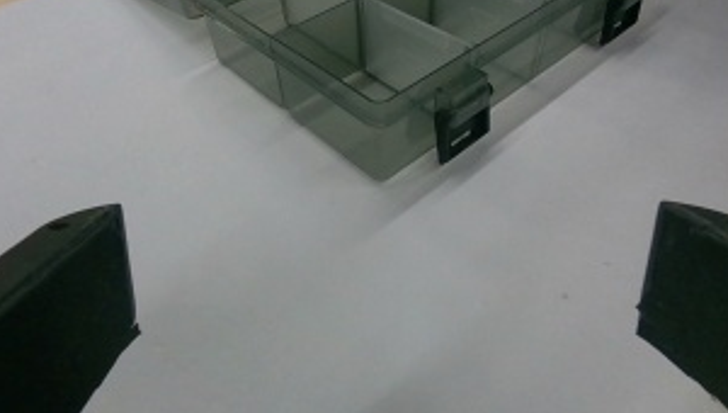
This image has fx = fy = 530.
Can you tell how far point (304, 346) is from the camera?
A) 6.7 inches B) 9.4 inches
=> A)
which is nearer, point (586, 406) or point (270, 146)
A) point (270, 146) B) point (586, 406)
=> B)
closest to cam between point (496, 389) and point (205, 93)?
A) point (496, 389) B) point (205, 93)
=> A)
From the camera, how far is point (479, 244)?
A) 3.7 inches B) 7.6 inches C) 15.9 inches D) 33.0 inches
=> B)
